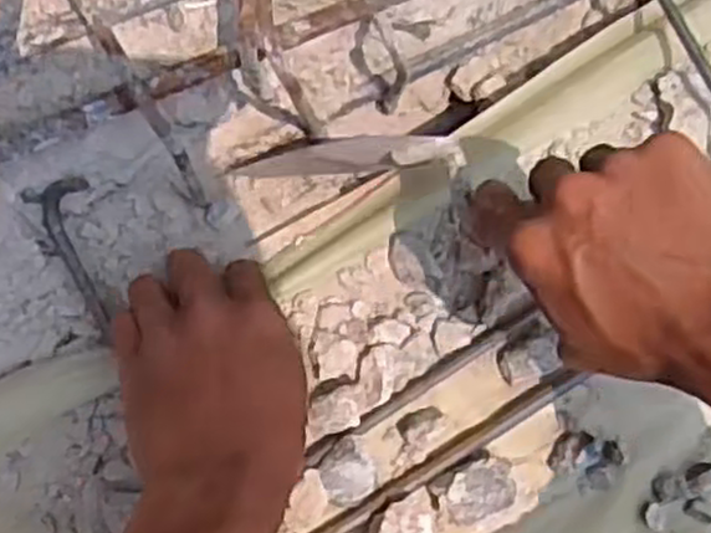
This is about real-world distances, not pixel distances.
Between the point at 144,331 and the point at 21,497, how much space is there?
0.109 metres

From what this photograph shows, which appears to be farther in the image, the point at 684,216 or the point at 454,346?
the point at 454,346

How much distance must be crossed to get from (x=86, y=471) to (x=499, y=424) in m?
0.202

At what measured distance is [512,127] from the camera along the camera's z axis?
1.616 ft

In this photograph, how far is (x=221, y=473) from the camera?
13.37 inches

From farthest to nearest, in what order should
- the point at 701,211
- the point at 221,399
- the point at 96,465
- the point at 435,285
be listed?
the point at 435,285 → the point at 96,465 → the point at 221,399 → the point at 701,211

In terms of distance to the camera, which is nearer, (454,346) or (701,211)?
(701,211)

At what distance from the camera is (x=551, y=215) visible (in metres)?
0.339

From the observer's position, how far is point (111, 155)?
429 millimetres

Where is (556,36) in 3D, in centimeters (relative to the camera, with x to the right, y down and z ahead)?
(11.5, -13.1, 54.0)

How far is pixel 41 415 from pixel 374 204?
19.1 centimetres

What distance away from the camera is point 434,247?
18.75 inches

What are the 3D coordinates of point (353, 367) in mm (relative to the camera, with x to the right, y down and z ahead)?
(-1, 50, 454)

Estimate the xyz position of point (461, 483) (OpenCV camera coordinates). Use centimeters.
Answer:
(5.1, 10.5, 43.8)

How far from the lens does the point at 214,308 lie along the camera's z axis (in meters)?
0.385

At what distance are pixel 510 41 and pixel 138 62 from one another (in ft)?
0.731

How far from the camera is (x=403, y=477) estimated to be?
1.473 ft

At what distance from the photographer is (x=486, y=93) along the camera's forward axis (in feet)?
1.719

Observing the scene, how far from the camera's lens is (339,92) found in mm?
495

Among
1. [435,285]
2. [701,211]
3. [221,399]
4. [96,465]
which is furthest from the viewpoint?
[435,285]

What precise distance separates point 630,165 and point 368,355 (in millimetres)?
172

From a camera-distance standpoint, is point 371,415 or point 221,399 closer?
point 221,399

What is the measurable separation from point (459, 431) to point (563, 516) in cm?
7.0
